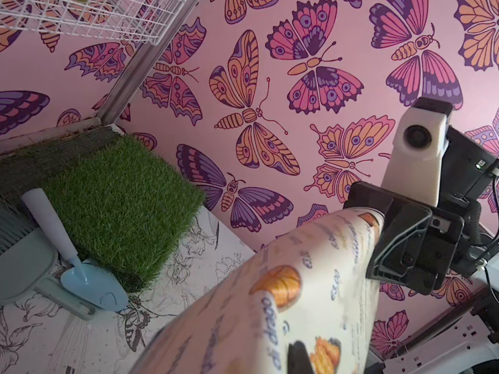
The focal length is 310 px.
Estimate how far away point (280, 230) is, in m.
0.843
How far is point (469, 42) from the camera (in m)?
0.669
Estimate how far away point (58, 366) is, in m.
0.358
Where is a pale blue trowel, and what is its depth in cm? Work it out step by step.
Position in the image: (89, 281)
Endpoints: (27, 207), (114, 311)
Size in the image = sqrt((114 - 27)**2 + (311 - 207)**2) = 136 px
Physical size ~ 17.9 cm
Distance = focal length * physical size / size in the image = 310 * 17.9 / 136 = 40.8 cm
